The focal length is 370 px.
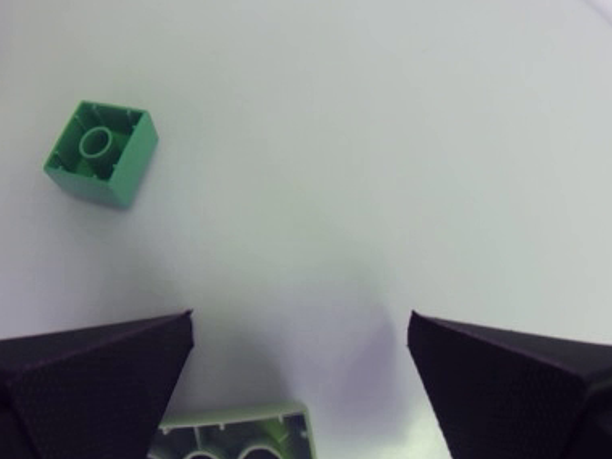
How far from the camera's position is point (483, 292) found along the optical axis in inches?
5.10

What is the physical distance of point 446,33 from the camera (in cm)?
18.2

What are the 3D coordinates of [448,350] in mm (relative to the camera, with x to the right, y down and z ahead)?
(36, 31, 84)

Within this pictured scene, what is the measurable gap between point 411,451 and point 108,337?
103 millimetres

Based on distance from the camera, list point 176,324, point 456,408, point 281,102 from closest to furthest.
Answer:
1. point 456,408
2. point 176,324
3. point 281,102

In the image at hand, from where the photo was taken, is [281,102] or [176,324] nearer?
[176,324]

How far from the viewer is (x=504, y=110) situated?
0.542 ft

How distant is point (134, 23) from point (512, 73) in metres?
0.216

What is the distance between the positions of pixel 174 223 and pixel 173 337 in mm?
46

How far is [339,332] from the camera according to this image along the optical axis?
0.119 meters

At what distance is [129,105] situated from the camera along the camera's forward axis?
0.140 metres

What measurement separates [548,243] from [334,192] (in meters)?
0.102

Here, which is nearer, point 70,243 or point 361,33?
point 70,243

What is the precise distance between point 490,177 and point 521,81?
0.084 meters

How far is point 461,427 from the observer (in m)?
0.072

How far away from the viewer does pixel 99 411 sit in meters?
0.057

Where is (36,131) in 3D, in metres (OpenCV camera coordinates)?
(-0.124, -0.045, 0.131)

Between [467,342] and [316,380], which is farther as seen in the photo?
[316,380]

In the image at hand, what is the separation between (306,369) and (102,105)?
0.118 m

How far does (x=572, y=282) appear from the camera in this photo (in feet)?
0.447

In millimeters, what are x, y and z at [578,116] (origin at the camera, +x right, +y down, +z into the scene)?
(173, -71, 177)

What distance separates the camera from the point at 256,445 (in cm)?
8.4

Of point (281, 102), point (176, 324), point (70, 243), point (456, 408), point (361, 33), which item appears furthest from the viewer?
point (361, 33)
